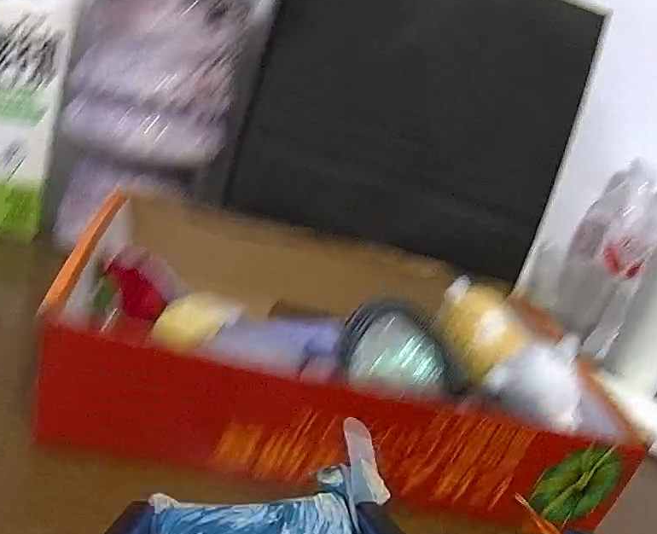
[request] Which one is more in the foreground, the point at (190,152) or the point at (622,311)?
[reply] the point at (190,152)
[request] Estimate the distance between the camera and the point at (411,200).
[reply] 51.6 centimeters
[request] The point at (75,444) further away than the point at (233,182)? Return a boolean.
[reply] false
